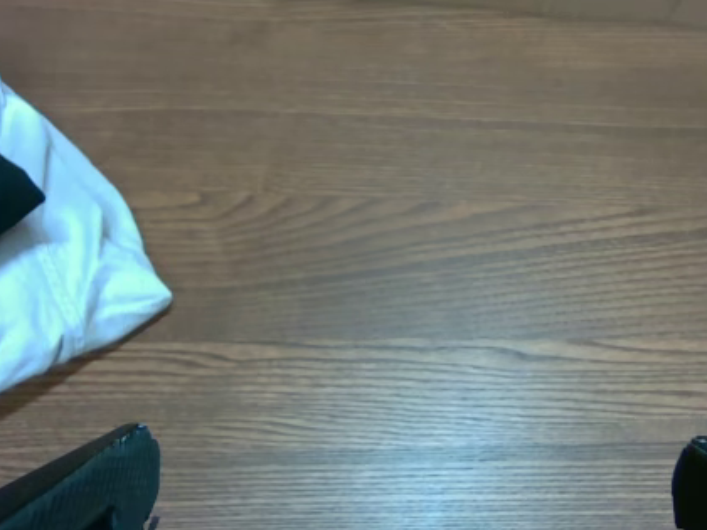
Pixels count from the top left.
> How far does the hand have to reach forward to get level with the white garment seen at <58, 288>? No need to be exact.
That'd be 20 centimeters.
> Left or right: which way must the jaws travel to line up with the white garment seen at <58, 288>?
Left, judging by the image.
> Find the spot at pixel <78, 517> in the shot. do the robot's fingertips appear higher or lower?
In the shot, the robot's fingertips appear higher than the spot at pixel <78, 517>.
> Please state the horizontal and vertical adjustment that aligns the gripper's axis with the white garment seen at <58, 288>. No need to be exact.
Move 21 centimeters to the left and 8 centimeters down.
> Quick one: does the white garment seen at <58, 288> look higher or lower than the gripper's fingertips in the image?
In the image, the white garment seen at <58, 288> appears higher than the gripper's fingertips.
